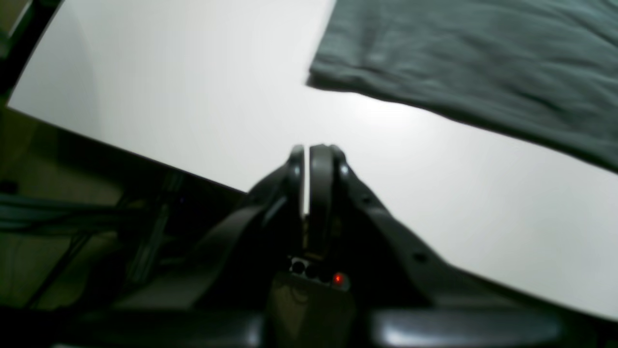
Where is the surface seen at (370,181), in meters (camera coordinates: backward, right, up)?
(-0.160, 0.034, -0.003)

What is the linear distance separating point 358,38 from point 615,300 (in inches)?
8.40

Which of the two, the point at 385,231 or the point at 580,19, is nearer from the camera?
the point at 385,231

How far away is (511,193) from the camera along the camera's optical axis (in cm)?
15.3

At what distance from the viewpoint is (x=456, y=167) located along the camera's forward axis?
0.158 m

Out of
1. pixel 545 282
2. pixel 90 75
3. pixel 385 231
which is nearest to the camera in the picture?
pixel 385 231

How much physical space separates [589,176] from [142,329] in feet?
0.721

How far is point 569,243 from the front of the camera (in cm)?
14.6

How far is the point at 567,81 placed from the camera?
6.25 inches

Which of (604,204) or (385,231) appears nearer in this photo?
(385,231)

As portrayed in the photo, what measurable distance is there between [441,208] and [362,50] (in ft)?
0.365

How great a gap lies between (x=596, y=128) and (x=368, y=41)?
14.7 cm

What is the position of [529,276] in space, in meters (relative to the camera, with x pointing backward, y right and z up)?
(-0.144, 0.120, -0.055)

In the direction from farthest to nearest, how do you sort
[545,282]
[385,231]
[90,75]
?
[90,75] → [545,282] → [385,231]

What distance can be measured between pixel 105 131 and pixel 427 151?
0.220 metres

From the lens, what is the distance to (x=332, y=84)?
175 mm

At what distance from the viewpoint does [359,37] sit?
17.5 centimetres

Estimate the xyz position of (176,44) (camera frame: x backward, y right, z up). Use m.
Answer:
(-0.196, -0.104, 0.099)

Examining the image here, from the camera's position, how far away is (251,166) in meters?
0.169

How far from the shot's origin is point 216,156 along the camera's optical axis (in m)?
0.173

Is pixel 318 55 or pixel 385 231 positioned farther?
pixel 318 55

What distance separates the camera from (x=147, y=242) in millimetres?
842
